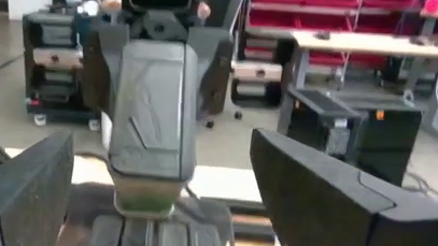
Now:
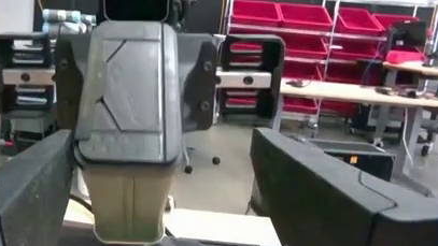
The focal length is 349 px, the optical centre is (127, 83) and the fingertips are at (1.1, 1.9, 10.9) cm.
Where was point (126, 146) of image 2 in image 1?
[150, 161]
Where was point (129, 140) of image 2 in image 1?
[152, 156]
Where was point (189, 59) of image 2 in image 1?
[207, 57]
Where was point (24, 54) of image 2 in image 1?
[52, 35]
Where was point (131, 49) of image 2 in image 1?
[157, 72]
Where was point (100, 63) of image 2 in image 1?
[130, 85]
